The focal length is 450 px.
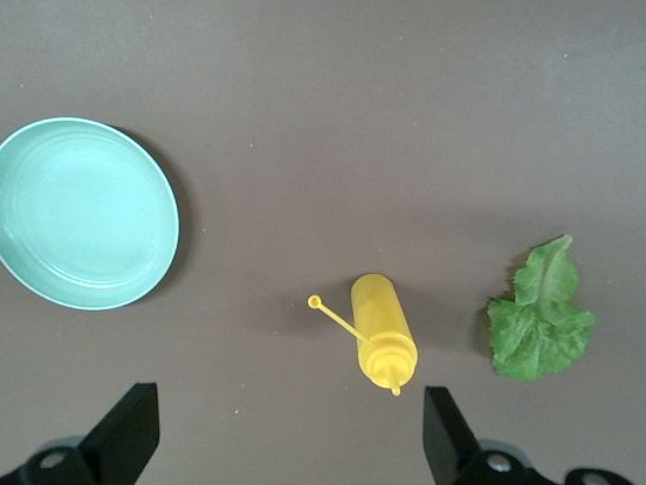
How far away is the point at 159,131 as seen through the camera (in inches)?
17.88

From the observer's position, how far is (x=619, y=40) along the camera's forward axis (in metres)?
0.423

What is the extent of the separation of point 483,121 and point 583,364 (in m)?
0.309

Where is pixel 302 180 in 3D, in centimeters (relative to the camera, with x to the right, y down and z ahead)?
(-2.1, -6.3, 46.6)

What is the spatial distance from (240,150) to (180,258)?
13.5 centimetres

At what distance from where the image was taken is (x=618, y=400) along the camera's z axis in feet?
1.762

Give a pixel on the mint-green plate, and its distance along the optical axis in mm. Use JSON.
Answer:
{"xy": [80, 214], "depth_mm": 475}

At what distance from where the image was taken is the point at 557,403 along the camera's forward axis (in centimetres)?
53.9

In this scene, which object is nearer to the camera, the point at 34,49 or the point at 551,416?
the point at 34,49

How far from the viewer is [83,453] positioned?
4.50 inches

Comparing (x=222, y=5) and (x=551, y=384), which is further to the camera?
(x=551, y=384)

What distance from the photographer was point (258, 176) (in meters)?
0.466

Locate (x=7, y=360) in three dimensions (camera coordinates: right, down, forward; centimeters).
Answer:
(-37.0, 13.8, 53.2)

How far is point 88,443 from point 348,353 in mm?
423

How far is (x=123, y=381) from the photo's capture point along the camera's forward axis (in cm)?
53.7

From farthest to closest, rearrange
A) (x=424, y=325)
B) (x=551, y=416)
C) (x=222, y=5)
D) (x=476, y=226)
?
(x=551, y=416), (x=424, y=325), (x=476, y=226), (x=222, y=5)

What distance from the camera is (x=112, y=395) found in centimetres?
54.3

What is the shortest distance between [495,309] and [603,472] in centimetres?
41.4
